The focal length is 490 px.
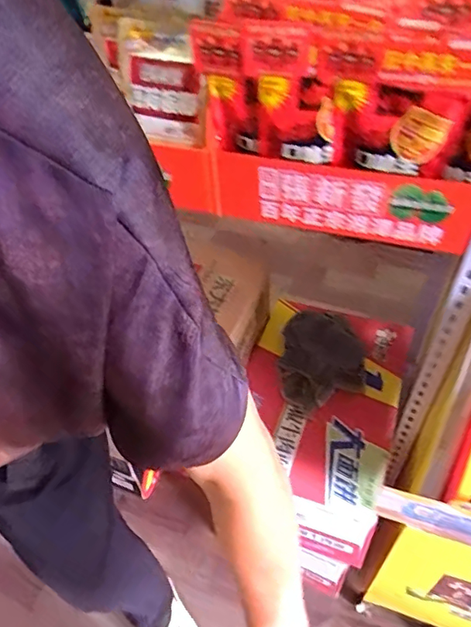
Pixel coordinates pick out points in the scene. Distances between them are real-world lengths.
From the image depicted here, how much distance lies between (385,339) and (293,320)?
0.637ft

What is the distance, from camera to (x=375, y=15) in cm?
45.0

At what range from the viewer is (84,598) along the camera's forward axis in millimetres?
669

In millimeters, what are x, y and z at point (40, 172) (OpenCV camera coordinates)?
(-74, -54, 188)

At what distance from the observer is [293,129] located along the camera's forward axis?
20.79 inches

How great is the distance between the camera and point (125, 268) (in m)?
0.227

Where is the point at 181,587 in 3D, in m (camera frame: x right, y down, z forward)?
(-0.123, 0.628, 1.129)

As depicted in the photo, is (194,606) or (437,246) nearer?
(437,246)

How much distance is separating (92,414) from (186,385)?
0.092m

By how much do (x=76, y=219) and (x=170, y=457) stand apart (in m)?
0.167

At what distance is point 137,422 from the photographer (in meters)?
0.303

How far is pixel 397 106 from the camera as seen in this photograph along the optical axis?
0.473 meters

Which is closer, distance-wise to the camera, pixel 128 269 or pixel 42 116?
pixel 42 116

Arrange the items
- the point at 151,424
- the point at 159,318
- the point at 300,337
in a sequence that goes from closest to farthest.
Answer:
the point at 159,318 → the point at 151,424 → the point at 300,337

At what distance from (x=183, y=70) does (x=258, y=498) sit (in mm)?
480

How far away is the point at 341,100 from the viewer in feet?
1.603

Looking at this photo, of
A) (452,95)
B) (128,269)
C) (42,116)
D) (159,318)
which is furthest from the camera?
(452,95)

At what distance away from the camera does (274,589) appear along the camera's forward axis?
1.368ft

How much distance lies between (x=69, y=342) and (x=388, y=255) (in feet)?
5.832

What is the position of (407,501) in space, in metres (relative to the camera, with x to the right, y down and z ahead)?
(0.230, 0.252, 0.660)

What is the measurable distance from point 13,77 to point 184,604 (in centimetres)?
120.0

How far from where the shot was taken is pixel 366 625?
107.3cm

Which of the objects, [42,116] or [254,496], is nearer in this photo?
[42,116]
